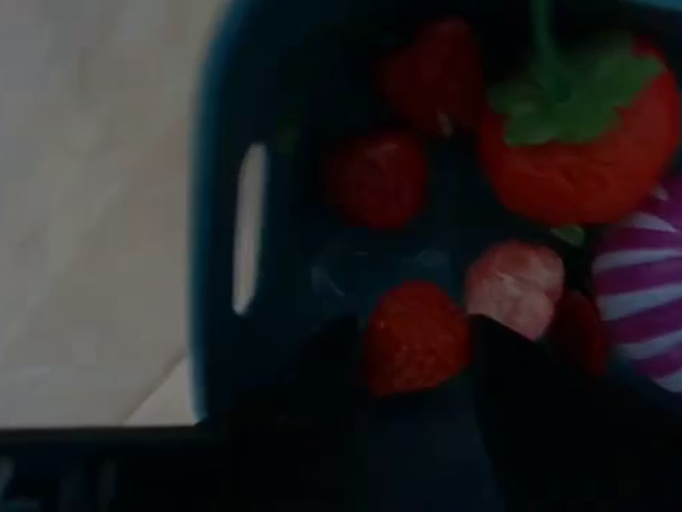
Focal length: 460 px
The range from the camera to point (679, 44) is 3 inches.
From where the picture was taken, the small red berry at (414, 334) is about 4 inches away.
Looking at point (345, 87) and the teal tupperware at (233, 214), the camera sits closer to the teal tupperware at (233, 214).
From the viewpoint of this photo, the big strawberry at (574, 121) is 3 inches away.
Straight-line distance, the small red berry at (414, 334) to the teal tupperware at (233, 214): 2 inches.
